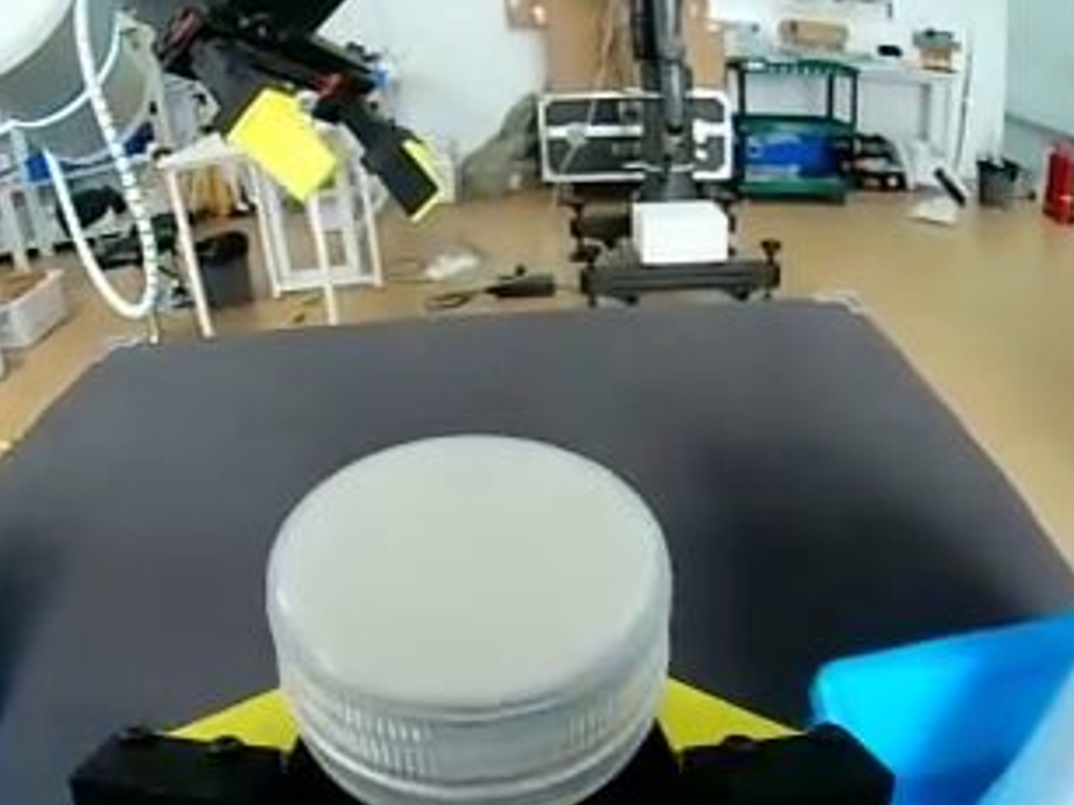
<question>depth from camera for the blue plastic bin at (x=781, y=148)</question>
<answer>Somewhere near 359.2 centimetres.</answer>
